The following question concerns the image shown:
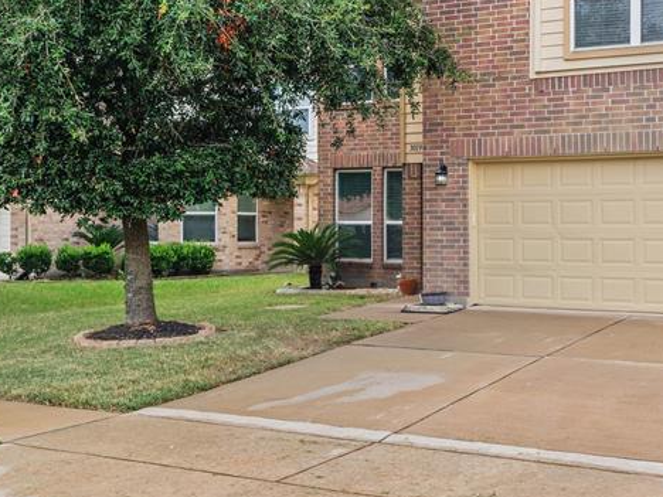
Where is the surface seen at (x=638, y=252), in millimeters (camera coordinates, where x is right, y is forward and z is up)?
(3868, 11253, -59)

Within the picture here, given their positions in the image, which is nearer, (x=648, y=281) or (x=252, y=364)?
(x=252, y=364)

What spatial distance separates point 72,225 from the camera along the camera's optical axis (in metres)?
22.7

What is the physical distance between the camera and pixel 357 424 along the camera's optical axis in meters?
6.57

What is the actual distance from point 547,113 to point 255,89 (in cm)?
395

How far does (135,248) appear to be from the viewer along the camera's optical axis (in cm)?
1102

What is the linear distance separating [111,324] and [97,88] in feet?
11.1

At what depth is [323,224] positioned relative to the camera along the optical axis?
17.0 metres

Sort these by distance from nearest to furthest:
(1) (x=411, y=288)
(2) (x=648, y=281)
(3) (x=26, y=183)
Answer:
(3) (x=26, y=183)
(2) (x=648, y=281)
(1) (x=411, y=288)

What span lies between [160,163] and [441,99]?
14.6 ft

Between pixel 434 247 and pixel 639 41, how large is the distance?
12.8 feet

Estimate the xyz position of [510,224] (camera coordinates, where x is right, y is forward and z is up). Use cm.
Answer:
(243, 1219, 33)

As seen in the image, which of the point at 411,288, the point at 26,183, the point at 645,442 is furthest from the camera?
the point at 411,288

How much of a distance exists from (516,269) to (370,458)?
6.92 meters

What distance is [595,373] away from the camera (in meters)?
7.85

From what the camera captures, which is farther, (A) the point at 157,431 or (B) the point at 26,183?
(B) the point at 26,183

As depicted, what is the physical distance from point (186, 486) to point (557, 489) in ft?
6.72

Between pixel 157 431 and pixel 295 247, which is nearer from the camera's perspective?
pixel 157 431

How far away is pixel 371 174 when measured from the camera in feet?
54.3

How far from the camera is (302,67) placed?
31.0 ft

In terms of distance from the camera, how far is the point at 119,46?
8.79 metres

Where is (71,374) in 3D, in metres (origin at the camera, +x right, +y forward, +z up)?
(-2.34, 8.64, -1.12)

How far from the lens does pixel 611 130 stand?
1114 centimetres
